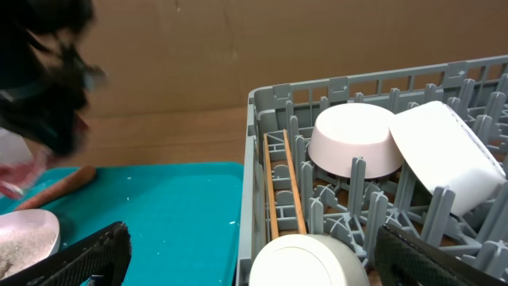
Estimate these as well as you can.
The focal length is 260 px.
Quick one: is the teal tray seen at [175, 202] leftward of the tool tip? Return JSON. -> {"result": true}
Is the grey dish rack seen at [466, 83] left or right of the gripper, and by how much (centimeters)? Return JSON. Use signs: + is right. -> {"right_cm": 31.9}
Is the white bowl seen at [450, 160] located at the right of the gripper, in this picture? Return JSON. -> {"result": true}
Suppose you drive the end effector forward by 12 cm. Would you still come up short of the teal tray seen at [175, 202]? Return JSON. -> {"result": true}
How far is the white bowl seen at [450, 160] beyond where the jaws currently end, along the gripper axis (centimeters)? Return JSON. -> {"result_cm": 12.0}
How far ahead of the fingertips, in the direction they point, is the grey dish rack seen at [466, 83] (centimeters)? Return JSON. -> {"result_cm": 31.5}
